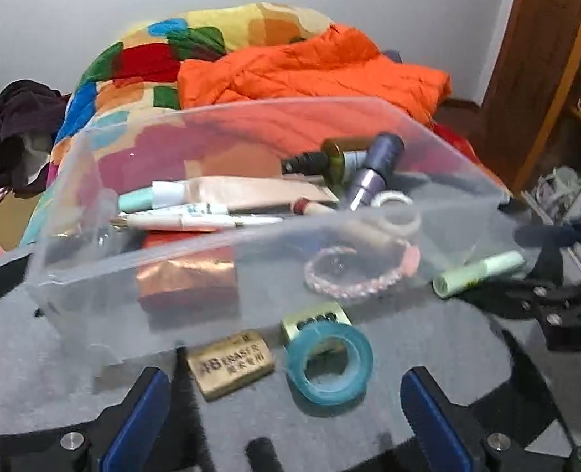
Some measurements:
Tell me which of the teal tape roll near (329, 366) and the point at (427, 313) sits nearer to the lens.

The teal tape roll near (329, 366).

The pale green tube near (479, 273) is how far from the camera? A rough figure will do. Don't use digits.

Twenty-one centimetres.

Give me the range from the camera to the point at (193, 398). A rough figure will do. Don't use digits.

Fifteen centimetres.

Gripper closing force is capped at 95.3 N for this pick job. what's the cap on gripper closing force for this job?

The closing force is capped at 95.3 N.

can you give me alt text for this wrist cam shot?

A clear plastic bin of assorted small items on a dark patterned surface, with a few loose items in front of it.

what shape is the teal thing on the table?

It's a round ring with a hole through the middle.

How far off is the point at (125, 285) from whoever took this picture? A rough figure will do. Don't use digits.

Twelve centimetres.

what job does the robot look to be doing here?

Sorting small items around a bin

